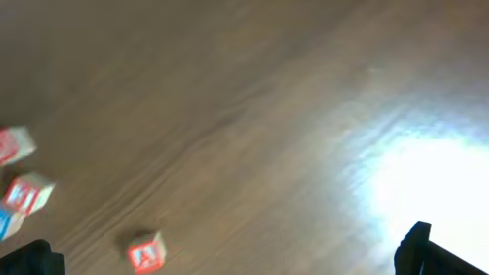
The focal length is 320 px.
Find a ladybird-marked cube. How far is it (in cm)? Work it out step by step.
Position in the image: (8, 146)
Edge pixels: (0, 129), (16, 161)
Apparent size = √((16 − 0)² + (161 − 129)²) = 36 px
Real size ≈ 3.6 cm
Depth = focal length × real size / apparent size = 320 × 3.6 / 36 = 32.0 cm
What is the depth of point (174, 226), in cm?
37.3
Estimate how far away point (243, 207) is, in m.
0.371
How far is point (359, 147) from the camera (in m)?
0.365
